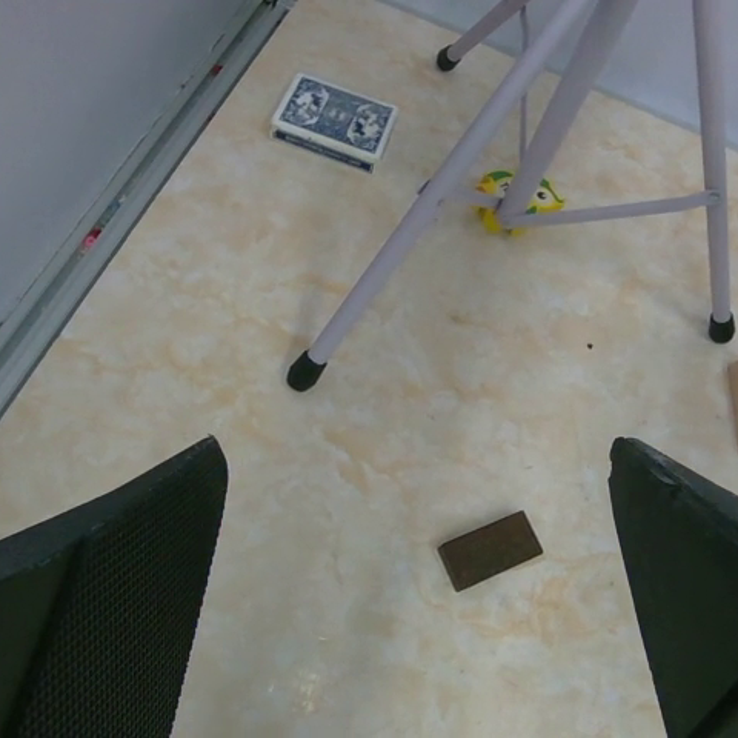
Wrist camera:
Knock the tripod leg at (309,365) into the silver tripod at (446,188): which way does the silver tripod at (446,188) go on camera, right or left? Right
Pulling a string tight with the silver tripod at (446,188) as the anchor and the tripod leg at (309,365) as the far end, which way does it stretch in the image, right or left? Left
